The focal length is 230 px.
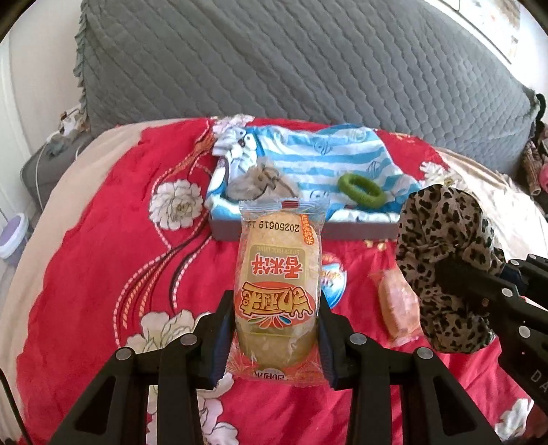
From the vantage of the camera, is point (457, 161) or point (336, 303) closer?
point (336, 303)

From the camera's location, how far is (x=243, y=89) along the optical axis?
21.54 inches

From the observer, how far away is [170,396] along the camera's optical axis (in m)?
0.046

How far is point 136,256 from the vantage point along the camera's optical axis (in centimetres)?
24.3

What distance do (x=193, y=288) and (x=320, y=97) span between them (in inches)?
23.37

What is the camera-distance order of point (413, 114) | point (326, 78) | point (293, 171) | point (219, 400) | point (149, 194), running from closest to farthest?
point (219, 400) < point (149, 194) < point (293, 171) < point (326, 78) < point (413, 114)

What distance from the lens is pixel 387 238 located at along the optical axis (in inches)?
11.83

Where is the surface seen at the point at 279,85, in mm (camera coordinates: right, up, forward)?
(15, 383, 546)

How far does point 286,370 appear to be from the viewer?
0.272 ft

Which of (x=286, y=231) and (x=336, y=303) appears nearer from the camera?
(x=286, y=231)

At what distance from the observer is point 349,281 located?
251 millimetres

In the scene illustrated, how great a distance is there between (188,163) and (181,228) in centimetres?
14.7

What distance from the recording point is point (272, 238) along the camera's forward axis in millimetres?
109

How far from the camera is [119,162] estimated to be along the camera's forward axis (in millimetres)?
371

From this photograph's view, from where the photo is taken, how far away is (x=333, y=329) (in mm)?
83

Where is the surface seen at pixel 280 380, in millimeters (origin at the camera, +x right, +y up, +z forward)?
(3, -69, 82)

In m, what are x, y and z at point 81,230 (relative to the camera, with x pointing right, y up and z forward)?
(-0.292, -0.006, 0.251)

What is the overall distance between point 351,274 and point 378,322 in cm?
6.9

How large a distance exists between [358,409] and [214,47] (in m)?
0.694

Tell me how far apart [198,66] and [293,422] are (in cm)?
73.3

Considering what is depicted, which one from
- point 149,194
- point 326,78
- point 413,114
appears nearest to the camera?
point 149,194

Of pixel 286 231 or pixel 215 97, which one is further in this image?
pixel 215 97

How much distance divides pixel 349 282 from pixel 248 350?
19.4cm
